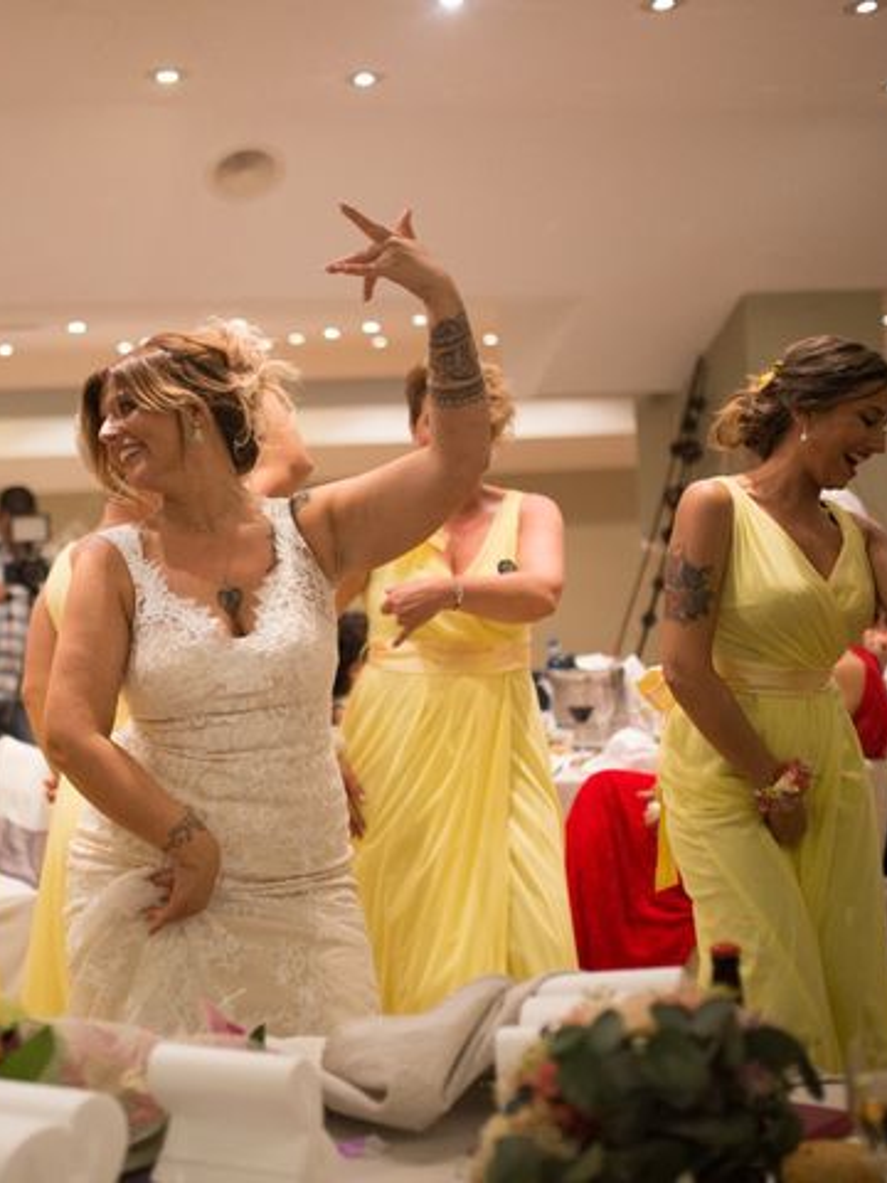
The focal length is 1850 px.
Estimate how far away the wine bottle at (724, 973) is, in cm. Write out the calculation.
Edge pixels: (731, 943), (734, 1000)
Physical size: about 4.8 cm
Size in pixels = sqrt((734 - 731)^2 + (1000 - 943)^2) = 57 px
Depth = focal length * physical size / size in pixels = 1850 * 4.8 / 57 = 155.8 cm
